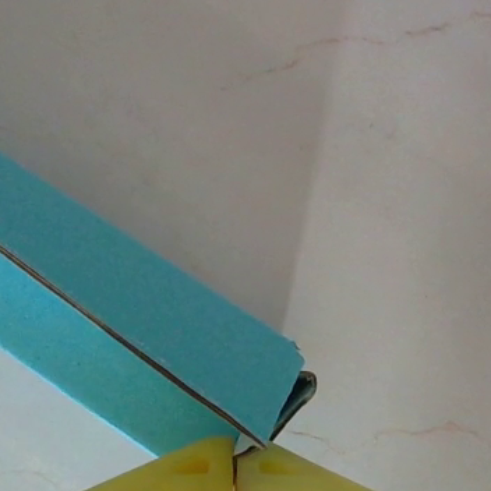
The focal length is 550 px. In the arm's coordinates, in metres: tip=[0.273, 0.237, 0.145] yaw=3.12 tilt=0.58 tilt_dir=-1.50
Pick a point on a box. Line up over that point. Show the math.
Box: at (137, 341)
Going straight down, the gripper lands at: (252, 388)
Gap right in the image ≈ -0.016 m
Gap up in the image ≈ 0.022 m
Image right, in the arm's axes = (cos(yaw), sin(yaw)) = (cos(3.12), sin(3.12)) = (-1.000, 0.022)
Image up, in the arm's axes = (-sin(yaw), cos(yaw)) = (-0.022, -1.000)
Move = gap right * image right + gap up * image up = -0.016 * (-1.000, 0.022) + 0.022 * (-0.022, -1.000) = (0.016, -0.022) m
Target = tip + move = (0.273, 0.237) + (0.016, -0.022) = (0.289, 0.215) m
Length of the move = sqrt(0.016^2 + (-0.022)^2) = 0.027 m
Lined up already (within 0.02 m)? 0.027 >= 0.02, so no
